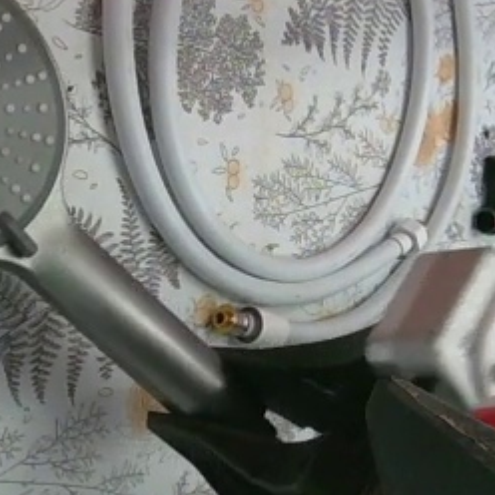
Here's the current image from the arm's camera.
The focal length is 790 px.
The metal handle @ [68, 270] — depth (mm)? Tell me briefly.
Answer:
Depth: 306 mm.
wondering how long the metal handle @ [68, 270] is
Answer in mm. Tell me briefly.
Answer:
Approximately 111 mm.
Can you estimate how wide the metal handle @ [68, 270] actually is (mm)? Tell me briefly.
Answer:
Roughly 29 mm.
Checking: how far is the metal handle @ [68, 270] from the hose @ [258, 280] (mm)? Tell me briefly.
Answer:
It comes to 168 mm.
